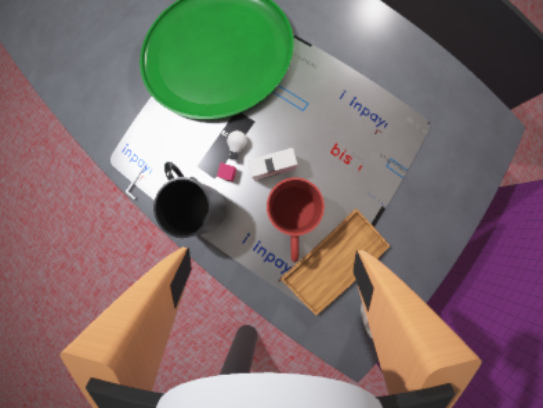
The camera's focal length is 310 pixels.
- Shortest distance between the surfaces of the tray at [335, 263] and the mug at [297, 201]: 2 cm
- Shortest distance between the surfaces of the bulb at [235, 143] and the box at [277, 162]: 2 cm
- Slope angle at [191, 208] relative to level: 0°
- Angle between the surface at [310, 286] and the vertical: 90°
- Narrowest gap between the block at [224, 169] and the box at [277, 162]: 2 cm
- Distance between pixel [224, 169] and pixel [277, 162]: 8 cm
